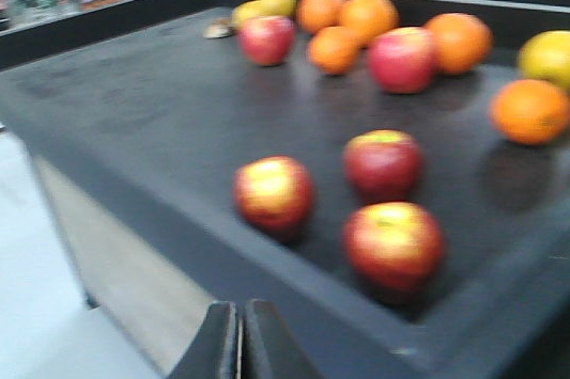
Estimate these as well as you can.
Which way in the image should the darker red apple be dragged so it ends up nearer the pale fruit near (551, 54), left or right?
right
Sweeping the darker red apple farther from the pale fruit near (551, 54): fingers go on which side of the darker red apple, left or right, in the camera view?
right
